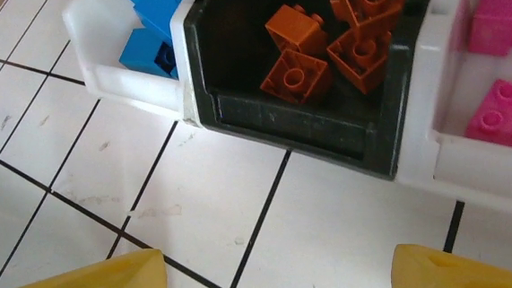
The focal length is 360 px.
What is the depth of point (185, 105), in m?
0.219
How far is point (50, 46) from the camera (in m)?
0.397
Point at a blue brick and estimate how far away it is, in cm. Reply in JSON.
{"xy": [156, 8], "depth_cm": 24.4}
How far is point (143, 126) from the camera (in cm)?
28.6
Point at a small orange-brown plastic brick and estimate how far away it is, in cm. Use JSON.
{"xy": [299, 78], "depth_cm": 21.6}
